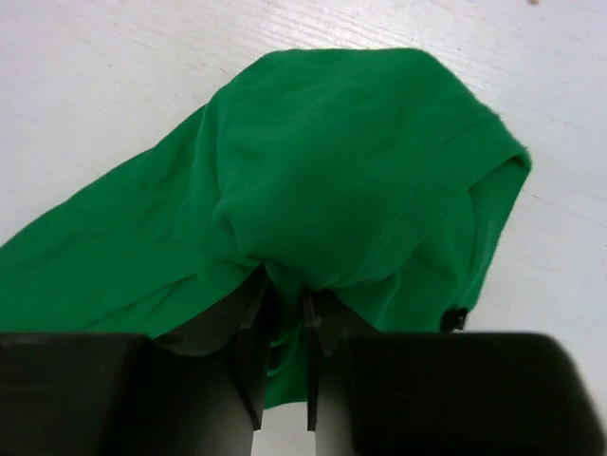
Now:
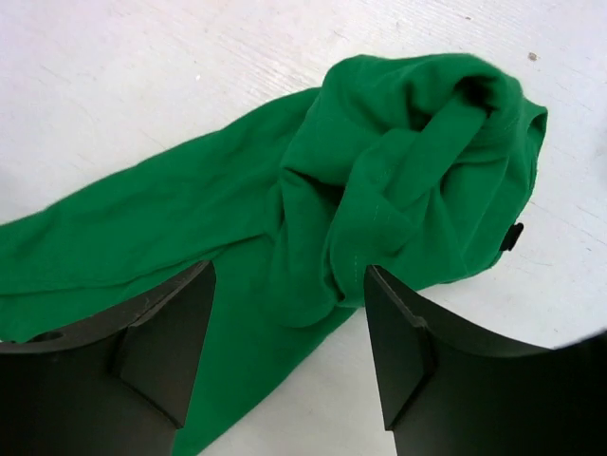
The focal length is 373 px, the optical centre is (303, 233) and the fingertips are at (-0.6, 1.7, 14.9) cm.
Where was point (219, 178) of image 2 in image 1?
[159, 206]
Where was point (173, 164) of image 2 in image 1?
[106, 196]
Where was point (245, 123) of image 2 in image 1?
[175, 139]
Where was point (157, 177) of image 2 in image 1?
[92, 212]
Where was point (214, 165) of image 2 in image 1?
[151, 192]
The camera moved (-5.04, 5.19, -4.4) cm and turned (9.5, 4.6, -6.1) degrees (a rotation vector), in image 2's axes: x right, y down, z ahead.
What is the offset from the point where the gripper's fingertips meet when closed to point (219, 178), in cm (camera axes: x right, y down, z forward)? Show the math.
In image 1: (159, 206)
Lens distortion: small
With the camera's turn undone = (159, 206) rotated by (-9.5, -4.6, 6.1) degrees = (124, 251)
Shift in x = 124 - 219 = -95 px
Pixels from centre = 124 - 303 = -179 px
Depth = (focal length * move right - pixels from centre * move ahead) / shift = (373 * (-5.04) - (-179) * (-4.4)) / (-95) = (-1879.92 - 787.6) / (-95) = -2667.52 / (-95) = 28.1 cm
Right of the camera = (x - centre x) * depth / focal length = (219 - 303) * 28.1 / 373 = -6.3 cm
Down from the camera = (y - centre y) * depth / focal length = (178 - 233) * 28.1 / 373 = -4.1 cm
From the fingertips = (right, down, depth) - fingertips = (-6.3, -4.1, 28.1) - (-0.6, 1.7, 14.9) = (-5.7, -5.8, 13.2) cm
Would closing now pinch that exact spot? no
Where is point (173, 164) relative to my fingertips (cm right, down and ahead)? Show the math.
In image 1: (106, 196)
Lens distortion: small
With the camera's turn undone = (106, 196) rotated by (-9.5, -4.6, 6.1) degrees = (70, 234)
Shift in x = 70 - 173 = -103 px
Pixels from centre = 70 - 303 = -233 px
Depth = (focal length * move right - pixels from centre * move ahead) / shift = (373 * (-5.04) - (-233) * (-4.4)) / (-103) = (-1879.92 - 1025.2) / (-103) = -2905.12 / (-103) = 28.2 cm
Right of the camera ~ -10.0 cm
Down from the camera ~ -5.3 cm
From the fingertips = (right, down, depth) - fingertips = (-10.0, -5.3, 28.2) - (-0.6, 1.7, 14.9) = (-9.4, -7.0, 13.3) cm
Would closing now pinch that exact spot? no
